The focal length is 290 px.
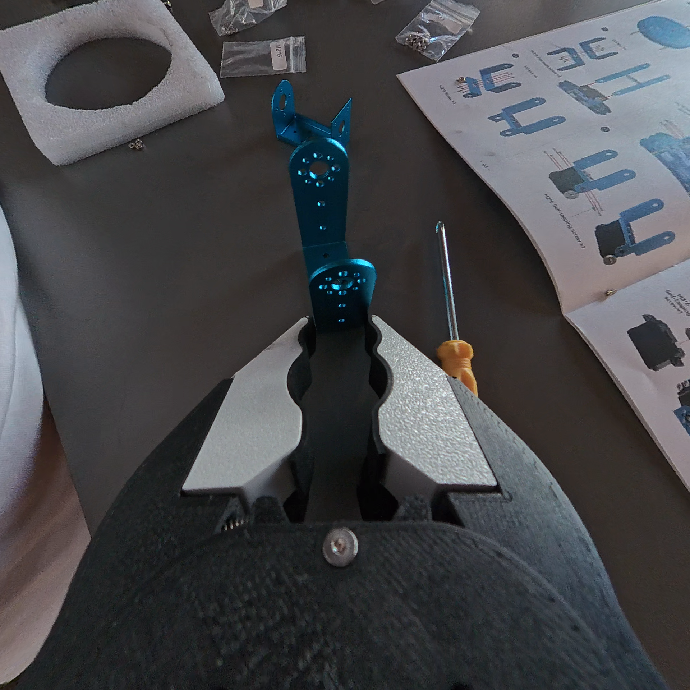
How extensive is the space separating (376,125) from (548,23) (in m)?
0.18

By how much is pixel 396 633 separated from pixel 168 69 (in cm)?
32.0

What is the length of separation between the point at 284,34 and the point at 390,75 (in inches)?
3.57

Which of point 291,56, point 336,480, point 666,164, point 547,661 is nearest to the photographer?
point 547,661

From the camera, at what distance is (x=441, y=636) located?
4.1 centimetres

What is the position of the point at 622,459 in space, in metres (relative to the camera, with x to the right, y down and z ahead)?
(0.133, 0.055, 0.139)

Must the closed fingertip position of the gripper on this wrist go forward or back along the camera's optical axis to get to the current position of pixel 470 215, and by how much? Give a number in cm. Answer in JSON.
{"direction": "forward", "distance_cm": 2.5}

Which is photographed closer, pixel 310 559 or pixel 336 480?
pixel 310 559

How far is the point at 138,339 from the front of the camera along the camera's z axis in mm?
151

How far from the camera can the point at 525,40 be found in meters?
0.23

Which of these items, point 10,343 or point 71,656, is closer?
point 71,656

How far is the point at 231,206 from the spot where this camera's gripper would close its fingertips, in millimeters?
100

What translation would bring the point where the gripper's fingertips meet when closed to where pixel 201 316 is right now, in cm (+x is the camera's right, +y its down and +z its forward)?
(-7.5, -0.2, 0.2)

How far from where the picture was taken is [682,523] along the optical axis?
13.1 centimetres

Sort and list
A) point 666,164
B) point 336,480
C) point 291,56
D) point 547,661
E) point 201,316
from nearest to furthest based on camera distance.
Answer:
point 547,661, point 336,480, point 201,316, point 666,164, point 291,56

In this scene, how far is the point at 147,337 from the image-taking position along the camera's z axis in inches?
5.95

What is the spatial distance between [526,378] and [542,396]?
1.1 centimetres

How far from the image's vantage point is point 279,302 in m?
0.16

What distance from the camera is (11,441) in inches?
5.01

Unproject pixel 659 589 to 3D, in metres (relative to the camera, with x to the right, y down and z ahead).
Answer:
(0.134, 0.104, 0.123)

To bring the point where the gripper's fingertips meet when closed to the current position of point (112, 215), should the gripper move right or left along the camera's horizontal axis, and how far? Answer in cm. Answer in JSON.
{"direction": "left", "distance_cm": 13.7}

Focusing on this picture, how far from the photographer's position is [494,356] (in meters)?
0.15

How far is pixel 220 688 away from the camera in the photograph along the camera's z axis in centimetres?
3.7

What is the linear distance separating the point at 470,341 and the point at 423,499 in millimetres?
112

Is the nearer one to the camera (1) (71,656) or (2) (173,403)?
(1) (71,656)

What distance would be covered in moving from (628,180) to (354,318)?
188mm

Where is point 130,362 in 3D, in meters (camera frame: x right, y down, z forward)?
(-0.109, 0.009, 0.147)
